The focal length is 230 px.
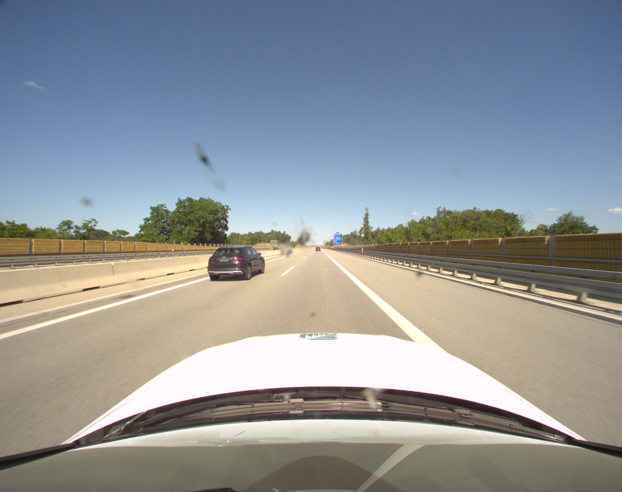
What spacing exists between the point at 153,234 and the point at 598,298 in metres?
55.6

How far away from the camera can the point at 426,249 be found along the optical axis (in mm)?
16682

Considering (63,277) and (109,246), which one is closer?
(63,277)

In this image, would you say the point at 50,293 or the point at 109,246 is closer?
the point at 50,293

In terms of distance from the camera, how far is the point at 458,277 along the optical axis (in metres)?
10.1

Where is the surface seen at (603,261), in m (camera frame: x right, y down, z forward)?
(7.72, 0.43, 6.23)

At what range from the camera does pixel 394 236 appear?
166ft

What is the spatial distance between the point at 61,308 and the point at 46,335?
2225 mm

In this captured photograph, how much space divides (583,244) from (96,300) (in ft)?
46.2

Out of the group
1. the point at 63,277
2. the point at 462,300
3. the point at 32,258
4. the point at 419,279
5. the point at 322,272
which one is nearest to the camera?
the point at 462,300

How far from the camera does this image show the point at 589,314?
4927 mm

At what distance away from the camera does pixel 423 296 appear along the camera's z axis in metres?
6.78

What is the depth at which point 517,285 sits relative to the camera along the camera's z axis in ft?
26.4

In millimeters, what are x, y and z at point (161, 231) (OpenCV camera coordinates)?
(-34740, -2882, 52593)

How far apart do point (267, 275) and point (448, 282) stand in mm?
8386

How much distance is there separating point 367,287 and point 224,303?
193 inches

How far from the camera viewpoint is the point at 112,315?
17.2 feet

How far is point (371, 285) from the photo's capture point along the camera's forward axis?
28.8ft

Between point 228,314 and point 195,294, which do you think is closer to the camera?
point 228,314

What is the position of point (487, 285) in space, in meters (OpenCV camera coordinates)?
(6.06, 1.41, 8.21)

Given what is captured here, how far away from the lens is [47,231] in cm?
3856

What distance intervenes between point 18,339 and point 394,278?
11032mm

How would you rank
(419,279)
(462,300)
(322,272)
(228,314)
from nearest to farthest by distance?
1. (228,314)
2. (462,300)
3. (419,279)
4. (322,272)
